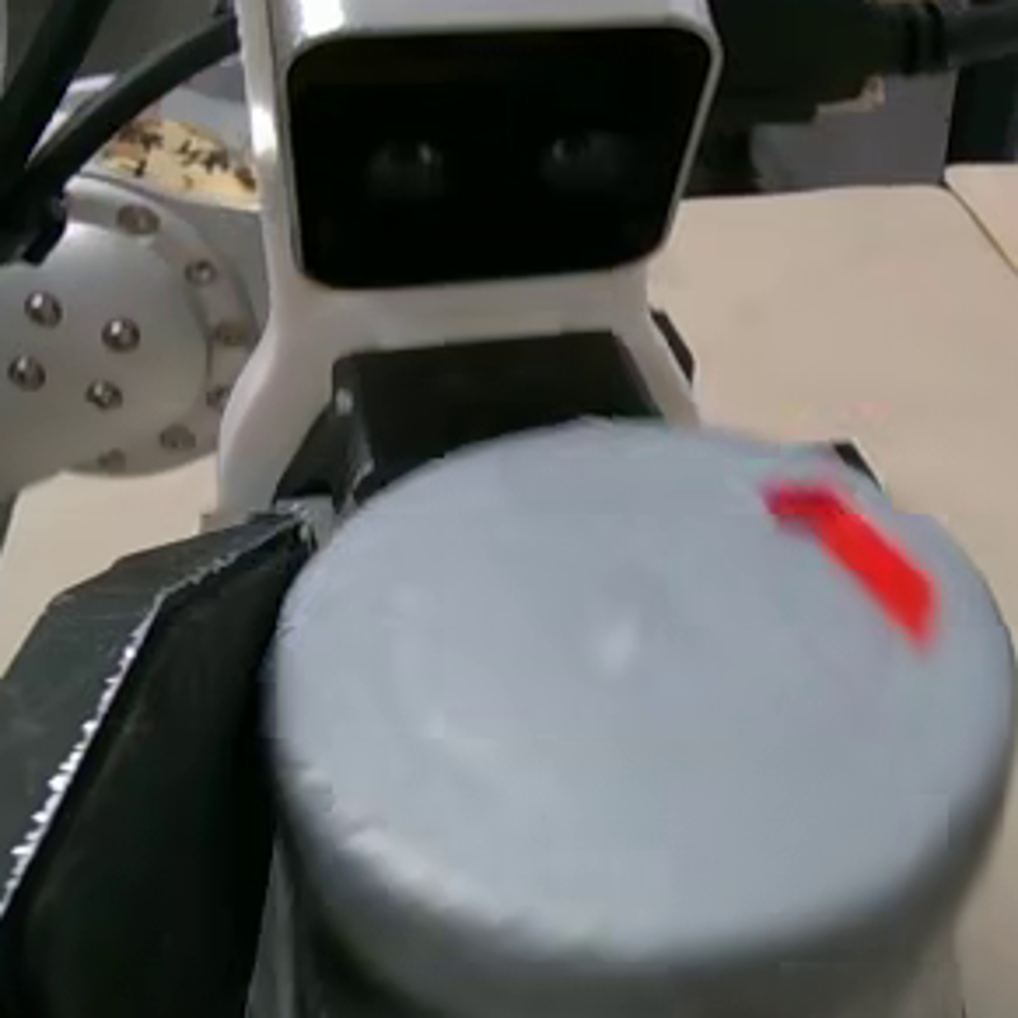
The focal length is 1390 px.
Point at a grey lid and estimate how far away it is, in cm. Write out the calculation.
Pixel: (638, 708)
Endpoints: (274, 732), (1012, 732)
Size in pixels = 1012 − 274 = 738 px
Real size ≈ 4.4 cm
Depth = focal length × real size / size in pixels = 1390 × 4.4 / 738 = 8.3 cm
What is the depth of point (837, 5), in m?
0.150
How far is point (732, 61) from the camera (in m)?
0.149
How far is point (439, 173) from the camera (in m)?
0.143
